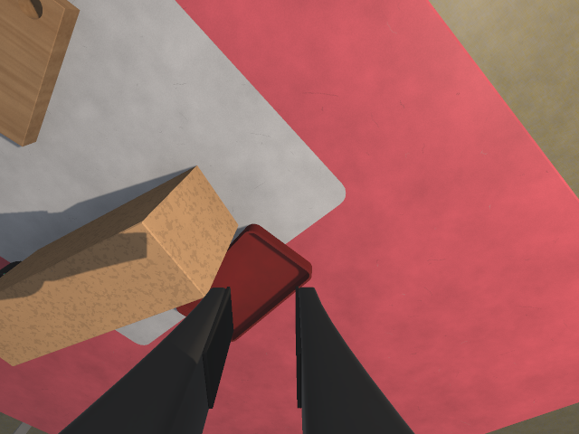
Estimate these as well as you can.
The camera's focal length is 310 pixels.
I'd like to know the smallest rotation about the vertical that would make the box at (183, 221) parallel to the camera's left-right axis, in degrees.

28 degrees

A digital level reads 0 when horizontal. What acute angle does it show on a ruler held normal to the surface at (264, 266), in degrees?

90 degrees

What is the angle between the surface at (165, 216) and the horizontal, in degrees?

90 degrees

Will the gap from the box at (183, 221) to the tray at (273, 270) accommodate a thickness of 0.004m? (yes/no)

yes

